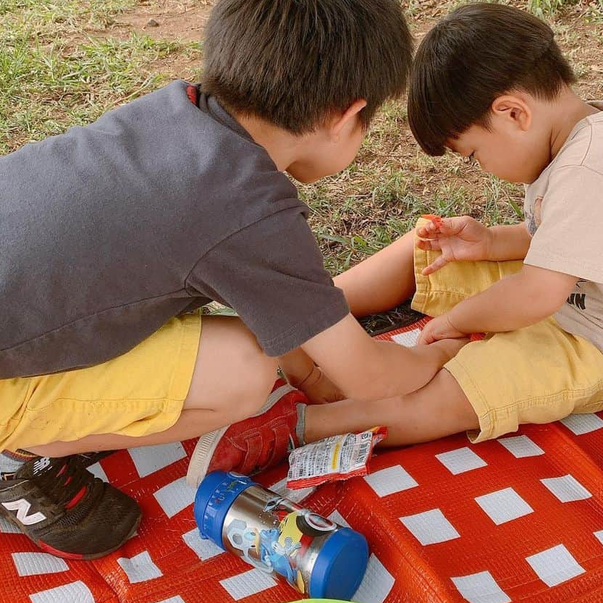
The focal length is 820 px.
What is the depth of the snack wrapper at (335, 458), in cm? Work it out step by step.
Edge pixels: (288, 458), (385, 436)
Real size ~ 18.2 cm
Size in the image = sqrt((385 - 288)**2 + (458 - 436)**2) = 99 px
Depth = focal length * real size / size in the image = 820 * 18.2 / 99 = 150.7 cm
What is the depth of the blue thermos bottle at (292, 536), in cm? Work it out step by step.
Edge pixels: (195, 497), (363, 579)
Real size ~ 30.2 cm
Size in the image = sqrt((363 - 195)**2 + (579 - 497)**2) = 187 px
Depth = focal length * real size / size in the image = 820 * 30.2 / 187 = 132.4 cm
